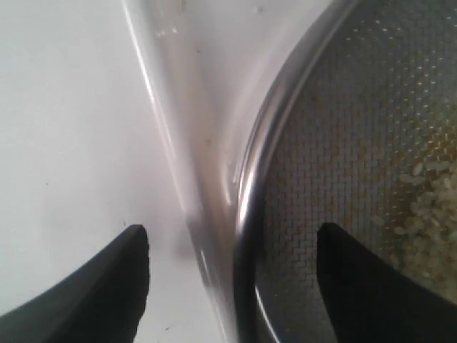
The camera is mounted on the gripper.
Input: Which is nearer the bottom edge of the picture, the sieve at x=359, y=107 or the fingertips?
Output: the fingertips
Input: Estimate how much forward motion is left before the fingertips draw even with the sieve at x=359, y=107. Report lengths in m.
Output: 0.027
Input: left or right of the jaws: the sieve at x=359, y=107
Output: right
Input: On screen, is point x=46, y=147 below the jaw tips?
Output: no
